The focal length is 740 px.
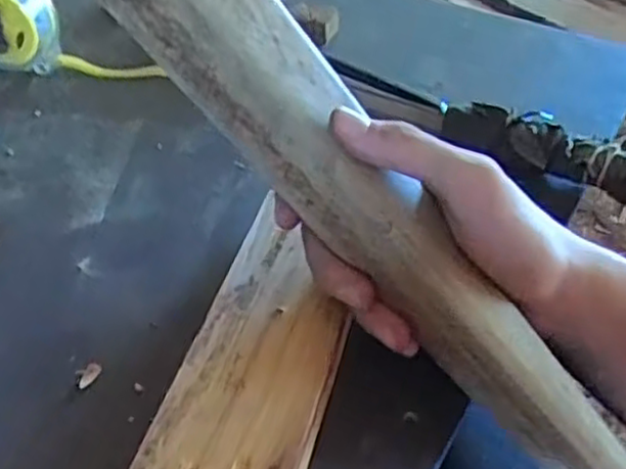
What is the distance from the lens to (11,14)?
48.5 centimetres

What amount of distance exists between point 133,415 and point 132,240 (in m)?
0.108

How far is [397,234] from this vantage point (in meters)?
0.285

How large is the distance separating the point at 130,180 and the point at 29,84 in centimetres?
14.1

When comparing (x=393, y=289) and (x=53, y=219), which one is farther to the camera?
(x=53, y=219)

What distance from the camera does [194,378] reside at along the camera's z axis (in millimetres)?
296

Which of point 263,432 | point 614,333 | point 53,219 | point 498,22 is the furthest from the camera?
point 498,22

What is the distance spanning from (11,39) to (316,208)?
0.303 m

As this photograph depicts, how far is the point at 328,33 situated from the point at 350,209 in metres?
0.295

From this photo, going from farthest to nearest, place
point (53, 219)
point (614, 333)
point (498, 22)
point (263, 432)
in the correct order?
1. point (498, 22)
2. point (53, 219)
3. point (614, 333)
4. point (263, 432)

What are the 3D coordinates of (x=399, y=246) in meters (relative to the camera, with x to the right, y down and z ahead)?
(0.034, 0.005, 0.285)

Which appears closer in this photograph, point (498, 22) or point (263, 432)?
point (263, 432)

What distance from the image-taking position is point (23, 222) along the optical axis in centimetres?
40.4

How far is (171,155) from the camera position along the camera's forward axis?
0.447 meters

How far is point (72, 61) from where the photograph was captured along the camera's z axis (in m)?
0.517

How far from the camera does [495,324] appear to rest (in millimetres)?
291

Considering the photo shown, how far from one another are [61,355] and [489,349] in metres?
0.187

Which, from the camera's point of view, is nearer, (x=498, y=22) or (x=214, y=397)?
(x=214, y=397)

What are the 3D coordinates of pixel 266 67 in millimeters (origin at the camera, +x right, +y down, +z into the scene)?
(-17, -63, 285)

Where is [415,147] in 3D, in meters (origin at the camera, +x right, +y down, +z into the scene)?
(0.039, -0.032, 0.276)

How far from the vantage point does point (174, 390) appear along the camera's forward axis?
0.293 m

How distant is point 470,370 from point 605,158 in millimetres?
171

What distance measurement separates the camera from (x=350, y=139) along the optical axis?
0.925ft
